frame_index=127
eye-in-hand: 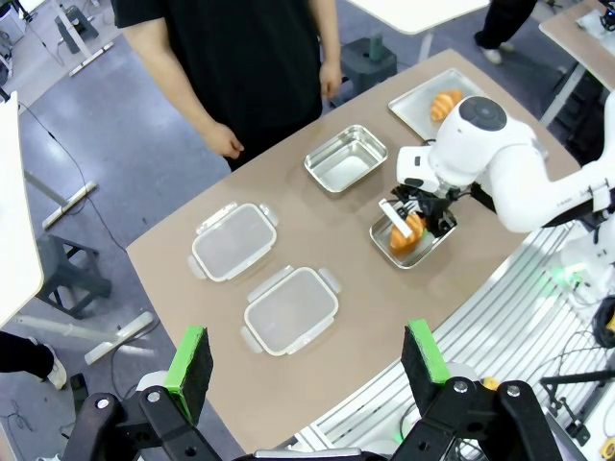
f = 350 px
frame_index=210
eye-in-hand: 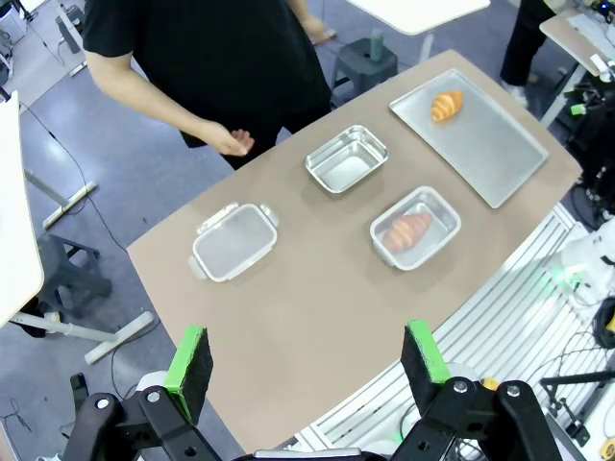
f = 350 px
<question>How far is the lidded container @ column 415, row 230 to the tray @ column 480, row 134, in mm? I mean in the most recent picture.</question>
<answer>Approx. 375 mm.</answer>
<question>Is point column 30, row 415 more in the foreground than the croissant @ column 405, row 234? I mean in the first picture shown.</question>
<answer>No.</answer>
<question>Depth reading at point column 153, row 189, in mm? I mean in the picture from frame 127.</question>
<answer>Approx. 1918 mm.</answer>
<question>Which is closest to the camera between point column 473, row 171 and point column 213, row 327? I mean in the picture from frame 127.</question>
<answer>Point column 473, row 171.</answer>
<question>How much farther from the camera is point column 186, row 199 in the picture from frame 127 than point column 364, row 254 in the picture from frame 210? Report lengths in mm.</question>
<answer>1103 mm.</answer>
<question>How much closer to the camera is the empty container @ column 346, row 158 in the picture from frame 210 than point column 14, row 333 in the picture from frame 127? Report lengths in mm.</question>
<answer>774 mm.</answer>
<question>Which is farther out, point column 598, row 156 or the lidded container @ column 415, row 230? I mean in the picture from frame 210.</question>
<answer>Point column 598, row 156.</answer>
